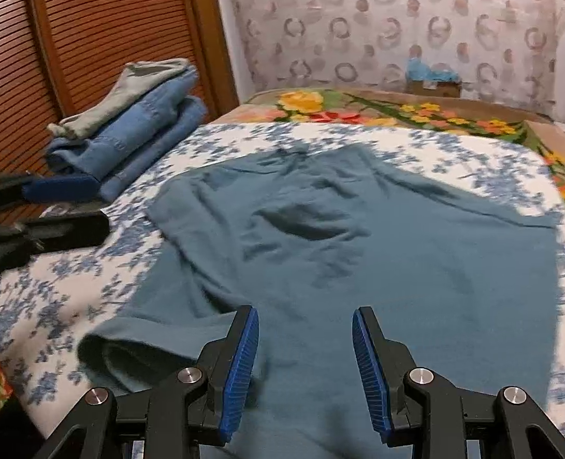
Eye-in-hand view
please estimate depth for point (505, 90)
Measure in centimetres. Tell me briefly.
Along the camera's viewing axis, point (505, 90) is 141.3 centimetres out.
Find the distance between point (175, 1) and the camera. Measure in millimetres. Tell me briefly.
The z-distance from the camera to point (175, 1) is 990 millimetres.
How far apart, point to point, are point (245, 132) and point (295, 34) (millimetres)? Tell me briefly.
Measured in 3D, the distance from point (245, 132) to point (295, 34) is 1782 millimetres.
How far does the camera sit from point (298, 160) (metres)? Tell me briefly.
The depth of point (298, 160) is 0.335 metres.
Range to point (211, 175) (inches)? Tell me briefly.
Point (211, 175) appears at a camera distance of 13.2 inches.
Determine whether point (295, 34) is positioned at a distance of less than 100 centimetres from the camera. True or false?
false
